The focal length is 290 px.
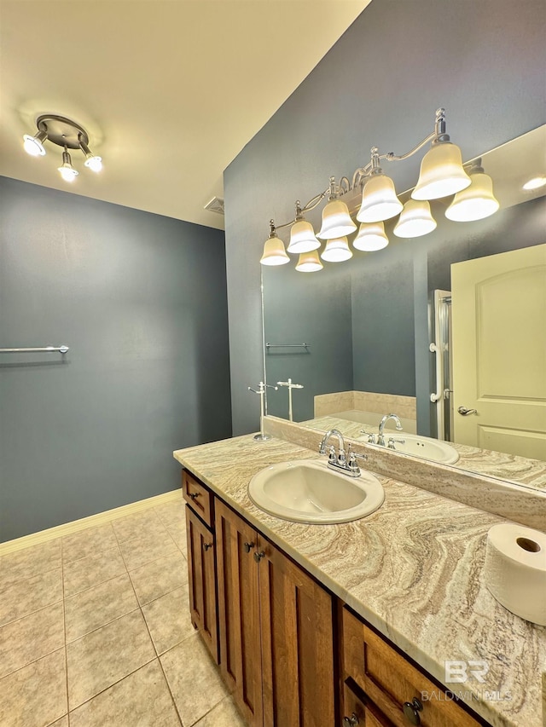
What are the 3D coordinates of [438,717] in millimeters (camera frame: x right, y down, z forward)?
(251, 539, 440)

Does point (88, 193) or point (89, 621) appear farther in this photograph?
point (88, 193)

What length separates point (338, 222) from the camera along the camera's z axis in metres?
1.19

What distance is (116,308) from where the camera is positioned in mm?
2471

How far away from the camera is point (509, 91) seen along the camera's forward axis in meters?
0.81

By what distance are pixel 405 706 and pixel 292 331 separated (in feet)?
4.68

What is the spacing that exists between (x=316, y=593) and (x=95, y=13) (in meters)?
2.10

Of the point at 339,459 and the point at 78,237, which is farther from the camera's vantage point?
the point at 78,237

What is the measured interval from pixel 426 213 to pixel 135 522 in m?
2.83

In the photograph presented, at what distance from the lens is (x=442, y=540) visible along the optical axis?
0.71 m

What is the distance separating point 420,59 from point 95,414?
283 cm

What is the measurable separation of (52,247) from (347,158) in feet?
7.29

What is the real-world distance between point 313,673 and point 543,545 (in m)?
0.57

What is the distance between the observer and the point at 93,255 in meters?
2.37

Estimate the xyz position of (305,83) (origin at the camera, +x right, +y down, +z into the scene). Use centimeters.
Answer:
(16, -140, 145)

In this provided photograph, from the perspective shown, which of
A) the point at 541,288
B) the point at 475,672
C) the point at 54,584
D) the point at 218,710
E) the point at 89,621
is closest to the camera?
the point at 475,672

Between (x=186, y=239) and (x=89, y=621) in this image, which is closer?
(x=89, y=621)

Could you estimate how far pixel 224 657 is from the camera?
1072 millimetres

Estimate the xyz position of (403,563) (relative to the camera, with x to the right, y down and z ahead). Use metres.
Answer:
(0.29, 0.44, 0.63)

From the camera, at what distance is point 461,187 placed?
34.3 inches

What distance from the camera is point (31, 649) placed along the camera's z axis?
1.33m

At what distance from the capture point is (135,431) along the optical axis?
256 cm

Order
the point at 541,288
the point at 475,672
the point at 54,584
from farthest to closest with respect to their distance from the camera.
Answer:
the point at 54,584, the point at 541,288, the point at 475,672
